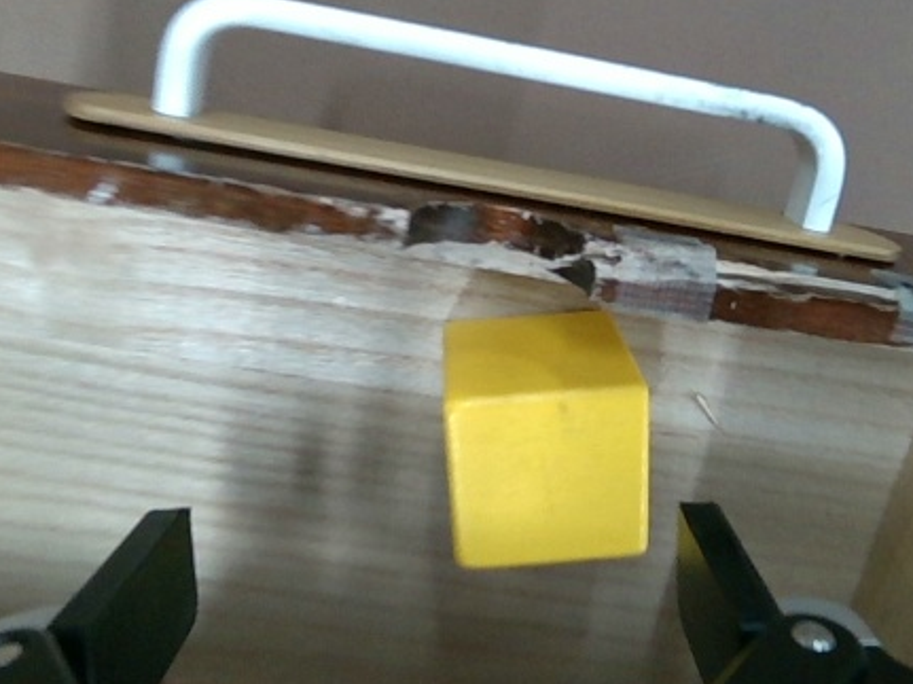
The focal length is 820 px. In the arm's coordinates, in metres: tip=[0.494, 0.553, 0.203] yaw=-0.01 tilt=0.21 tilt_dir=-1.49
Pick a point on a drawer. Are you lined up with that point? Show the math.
Drawer: at (236, 411)
Spot straight below the gripper: (442, 443)
Gap right in the image ≈ -0.064 m
Gap up in the image ≈ -0.024 m (as if seen from straight overhead; perspective puts the point's pixel above the landing spot)
Image right, in the arm's axes = (cos(yaw), sin(yaw)) = (cos(-0.01), sin(-0.01)) = (1.000, -0.010)
Image up, in the arm's axes = (-sin(yaw), cos(yaw)) = (0.010, 1.000)
Move = gap right × image right + gap up × image up = -0.064 × (1.000, -0.010) + (-0.024) × (0.010, 1.000) = (-0.064, -0.023) m
Goal = tip + move = (0.494, 0.553) + (-0.064, -0.023) = (0.430, 0.530) m
Length of the move = √((-0.064)² + (-0.023)²) = 0.068 m
Lined up (within 0.02 m)? 0.068 ≥ 0.02, so no
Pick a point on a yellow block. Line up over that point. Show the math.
Yellow block: at (545, 433)
Spot straight below the gripper: (442, 443)
Gap right in the image ≈ 0.023 m
Gap up in the image ≈ 0.002 m
Image right, in the arm's axes = (cos(yaw), sin(yaw)) = (cos(-0.01), sin(-0.01)) = (1.000, -0.010)
Image up, in the arm's axes = (-sin(yaw), cos(yaw)) = (0.010, 1.000)
Move = gap right × image right + gap up × image up = 0.023 × (1.000, -0.010) + 0.002 × (0.010, 1.000) = (0.023, 0.002) m
Goal = tip + move = (0.494, 0.553) + (0.023, 0.002) = (0.517, 0.555) m
Length of the move = √(0.023² + 0.002²) = 0.023 m
Lined up before moving (within 0.02 m)? 0.023 ≥ 0.02, so no
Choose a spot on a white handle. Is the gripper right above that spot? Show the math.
White handle: at (513, 62)
Spot straight below the gripper: (442, 443)
Gap right in the image ≈ 0.017 m
Gap up in the image ≈ 0.083 m
Image right, in the arm's axes = (cos(yaw), sin(yaw)) = (cos(-0.01), sin(-0.01)) = (1.000, -0.010)
Image up, in the arm's axes = (-sin(yaw), cos(yaw)) = (0.010, 1.000)
Move = gap right × image right + gap up × image up = 0.017 × (1.000, -0.010) + 0.083 × (0.010, 1.000) = (0.018, 0.083) m
Goal = tip + move = (0.494, 0.553) + (0.018, 0.083) = (0.512, 0.636) m
Length of the move = √(0.018² + 0.083²) = 0.085 m
Lined up (within 0.02 m)? 0.085 ≥ 0.02, so no
